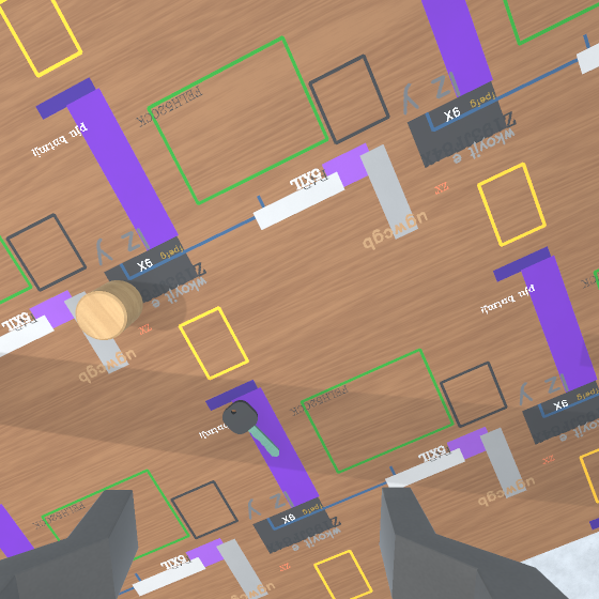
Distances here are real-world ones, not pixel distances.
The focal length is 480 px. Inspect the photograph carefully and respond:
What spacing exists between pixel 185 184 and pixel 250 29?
0.105 metres

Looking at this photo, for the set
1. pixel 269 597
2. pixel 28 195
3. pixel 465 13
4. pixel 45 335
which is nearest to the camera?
pixel 465 13

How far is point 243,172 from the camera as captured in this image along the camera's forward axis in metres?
0.323

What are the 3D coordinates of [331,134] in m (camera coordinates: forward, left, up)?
(0.317, -0.021, 0.109)

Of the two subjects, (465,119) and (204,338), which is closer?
(465,119)

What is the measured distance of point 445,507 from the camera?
15.30 inches

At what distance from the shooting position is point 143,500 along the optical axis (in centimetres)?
38.4

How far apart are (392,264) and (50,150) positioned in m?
0.243

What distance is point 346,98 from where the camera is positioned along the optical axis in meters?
0.312

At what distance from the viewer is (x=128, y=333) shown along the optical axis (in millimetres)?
350

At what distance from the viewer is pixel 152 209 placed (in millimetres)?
328

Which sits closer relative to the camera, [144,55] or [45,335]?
[144,55]

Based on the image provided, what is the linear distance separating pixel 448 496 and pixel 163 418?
9.25 inches

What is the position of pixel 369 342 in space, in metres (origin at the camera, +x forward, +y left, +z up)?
(0.353, -0.052, -0.032)

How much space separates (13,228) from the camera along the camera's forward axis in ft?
1.084

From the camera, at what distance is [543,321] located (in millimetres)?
351

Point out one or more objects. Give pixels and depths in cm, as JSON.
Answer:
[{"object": "cylinder", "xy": [108, 309], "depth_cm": 30.8}, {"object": "key", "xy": [246, 424], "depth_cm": 36.4}]

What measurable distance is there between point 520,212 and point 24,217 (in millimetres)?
341
